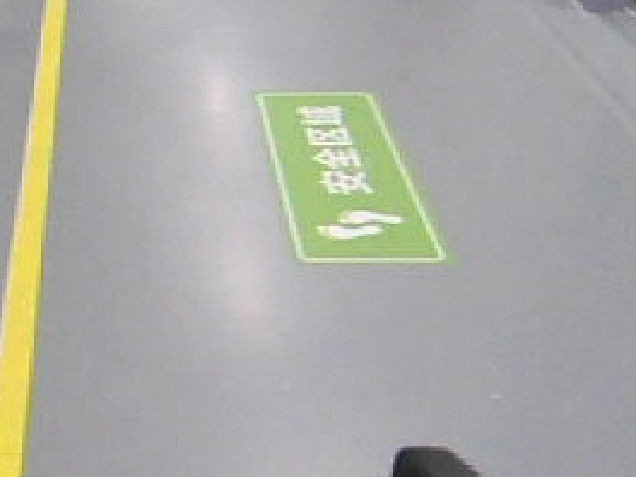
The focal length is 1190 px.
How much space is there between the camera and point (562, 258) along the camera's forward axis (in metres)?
2.256

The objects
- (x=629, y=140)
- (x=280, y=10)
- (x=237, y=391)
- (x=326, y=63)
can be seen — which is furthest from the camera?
(x=280, y=10)

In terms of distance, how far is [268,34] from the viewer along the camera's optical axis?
10.361 ft

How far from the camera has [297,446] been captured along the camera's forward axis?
171.5 cm

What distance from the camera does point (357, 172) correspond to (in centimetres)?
249.3

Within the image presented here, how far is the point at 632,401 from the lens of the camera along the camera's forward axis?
6.229 ft

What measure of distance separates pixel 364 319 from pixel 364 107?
0.884 m

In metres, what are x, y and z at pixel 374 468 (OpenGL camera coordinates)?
(0.077, -0.322, -1.694)

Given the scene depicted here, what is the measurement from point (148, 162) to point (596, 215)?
2.913ft

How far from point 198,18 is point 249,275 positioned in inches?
52.18

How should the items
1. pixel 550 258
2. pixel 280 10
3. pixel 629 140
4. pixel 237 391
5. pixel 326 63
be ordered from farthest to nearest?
pixel 280 10, pixel 326 63, pixel 629 140, pixel 550 258, pixel 237 391

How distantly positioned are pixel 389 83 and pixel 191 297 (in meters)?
1.090

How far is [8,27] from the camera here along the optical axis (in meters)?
3.060

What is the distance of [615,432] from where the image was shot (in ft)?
6.003

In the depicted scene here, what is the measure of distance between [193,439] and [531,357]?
0.586 meters

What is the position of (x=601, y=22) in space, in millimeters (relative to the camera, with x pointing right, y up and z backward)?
(756, 587, -3402)

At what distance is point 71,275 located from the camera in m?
2.045

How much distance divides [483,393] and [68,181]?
0.951 meters

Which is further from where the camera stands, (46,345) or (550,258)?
(550,258)

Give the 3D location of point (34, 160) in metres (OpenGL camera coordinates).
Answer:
(-0.584, 0.164, -2.421)

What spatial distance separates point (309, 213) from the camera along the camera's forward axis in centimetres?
232.3

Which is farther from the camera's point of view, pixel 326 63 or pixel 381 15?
pixel 381 15

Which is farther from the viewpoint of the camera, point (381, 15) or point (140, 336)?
point (381, 15)
